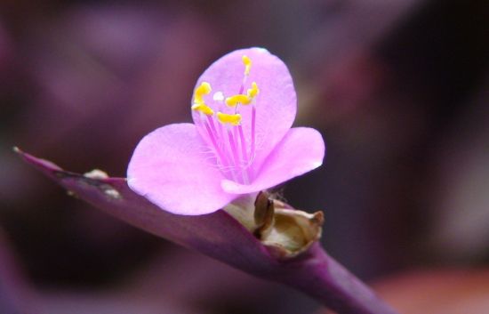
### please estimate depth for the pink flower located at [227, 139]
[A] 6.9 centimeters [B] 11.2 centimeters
[B]

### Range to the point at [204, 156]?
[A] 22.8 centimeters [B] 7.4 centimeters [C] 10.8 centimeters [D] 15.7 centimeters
[C]

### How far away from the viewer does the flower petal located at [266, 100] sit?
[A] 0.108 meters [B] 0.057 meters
[A]

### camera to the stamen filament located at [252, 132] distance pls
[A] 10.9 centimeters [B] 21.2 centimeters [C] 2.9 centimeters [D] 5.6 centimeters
[A]

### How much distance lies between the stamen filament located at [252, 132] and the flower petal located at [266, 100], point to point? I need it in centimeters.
0.4 centimeters

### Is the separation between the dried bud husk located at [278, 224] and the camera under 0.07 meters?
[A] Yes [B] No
[B]

